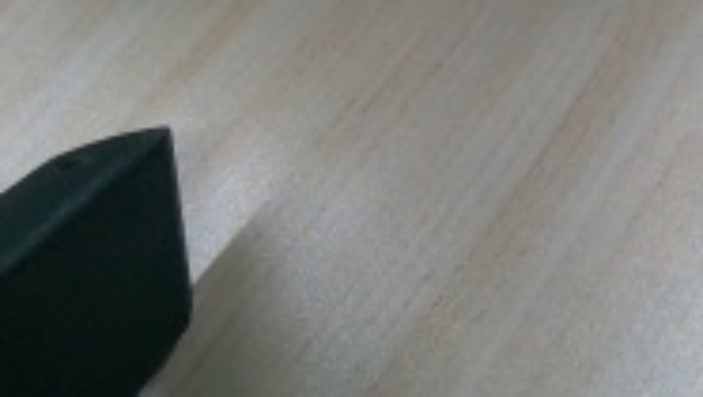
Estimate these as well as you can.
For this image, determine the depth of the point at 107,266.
7.6 cm

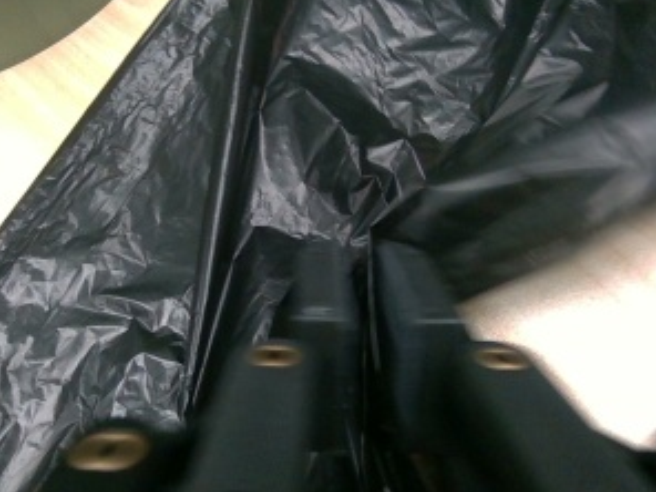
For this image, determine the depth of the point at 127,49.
13.7 cm

